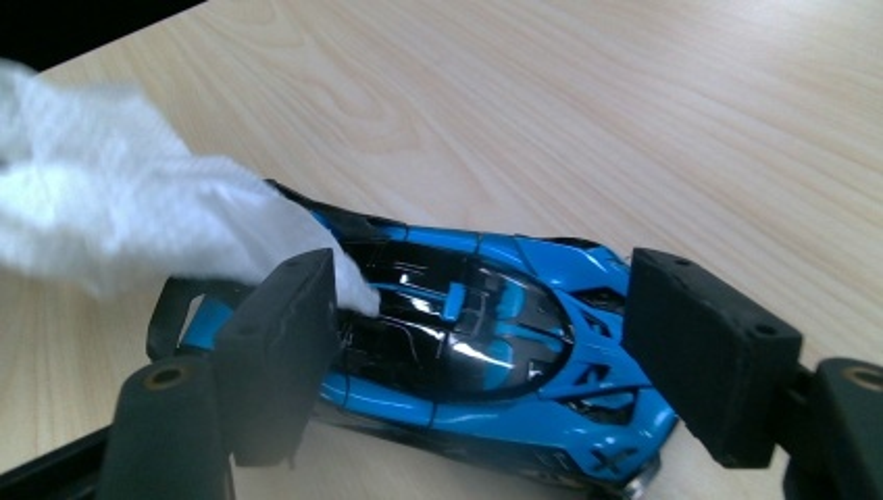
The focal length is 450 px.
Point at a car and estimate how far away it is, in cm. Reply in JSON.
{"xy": [488, 369], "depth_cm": 11.7}
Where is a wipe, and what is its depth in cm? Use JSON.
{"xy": [130, 213], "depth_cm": 11.6}
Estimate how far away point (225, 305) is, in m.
0.137
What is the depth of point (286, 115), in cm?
23.5
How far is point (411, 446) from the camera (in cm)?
13.2
